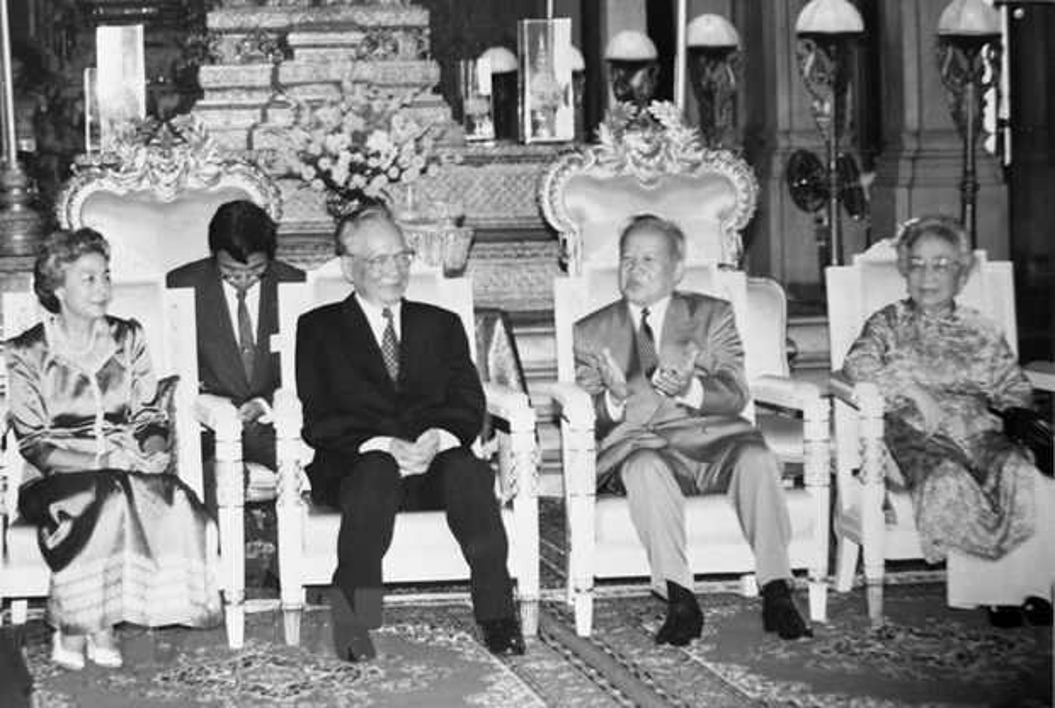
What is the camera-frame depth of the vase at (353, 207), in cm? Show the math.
Opposite edges: (328, 213), (384, 200)
Actual size across the line of sight ≈ 19.8 cm
Size in pixels = √((384 - 328)² + (213 - 200)²) = 57 px
Focal length ≈ 2170 px
Distance = focal length × actual size / size in pixels = 2170 × 19.8 / 57 = 753.8 cm
